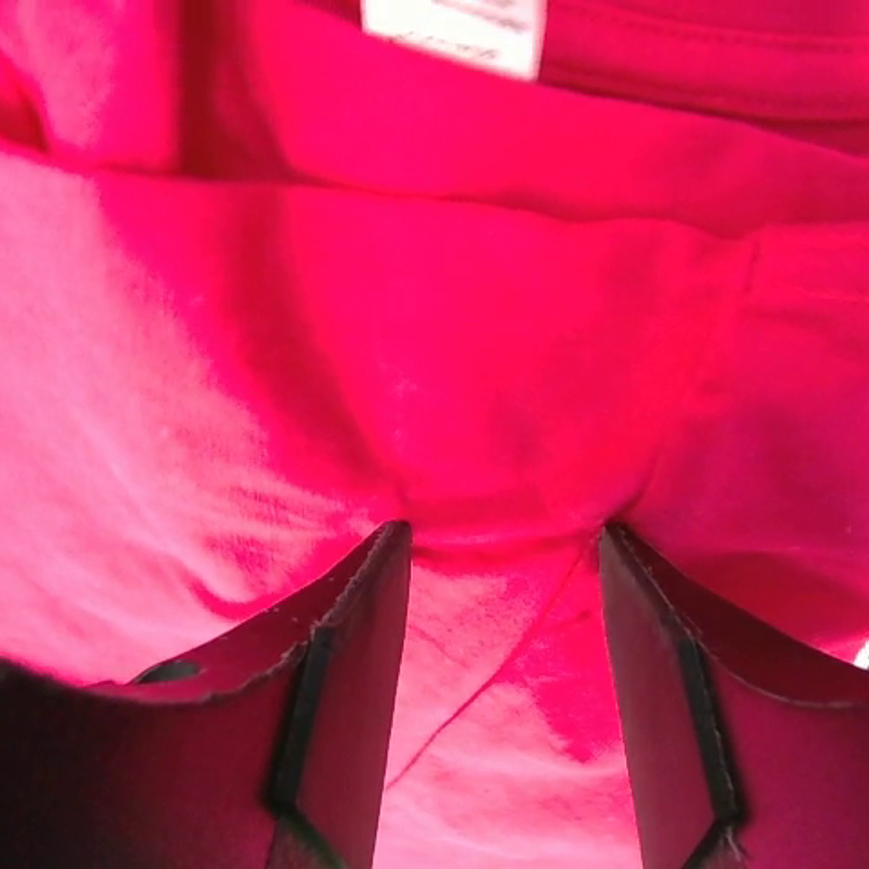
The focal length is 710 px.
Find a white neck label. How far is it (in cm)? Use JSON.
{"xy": [453, 33], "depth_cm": 10.4}
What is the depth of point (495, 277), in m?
0.122
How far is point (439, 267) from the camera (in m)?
0.122
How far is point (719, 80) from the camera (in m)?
0.102
